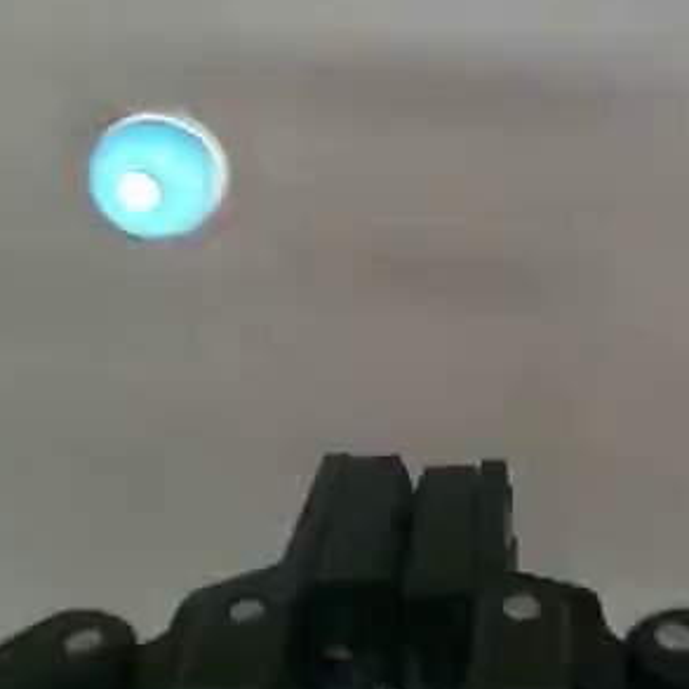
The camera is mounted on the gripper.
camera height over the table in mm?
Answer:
450 mm
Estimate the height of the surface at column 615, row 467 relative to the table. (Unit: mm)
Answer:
0 mm
